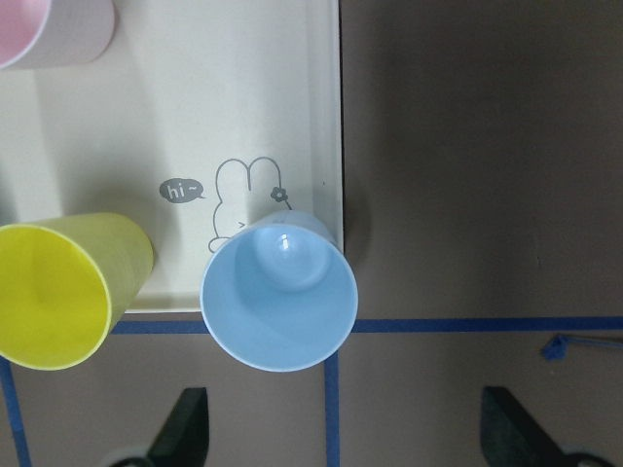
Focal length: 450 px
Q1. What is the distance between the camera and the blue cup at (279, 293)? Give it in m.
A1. Its depth is about 0.293 meters.

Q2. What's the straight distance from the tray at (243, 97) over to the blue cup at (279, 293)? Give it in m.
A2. The distance is about 0.124 meters.

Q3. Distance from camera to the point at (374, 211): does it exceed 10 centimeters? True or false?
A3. True.

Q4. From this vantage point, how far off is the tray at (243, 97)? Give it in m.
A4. Roughly 0.275 meters.

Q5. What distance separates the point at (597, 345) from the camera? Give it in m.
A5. 0.311 meters, roughly.

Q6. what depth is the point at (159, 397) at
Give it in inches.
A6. The point at (159, 397) sits about 13.0 inches away.

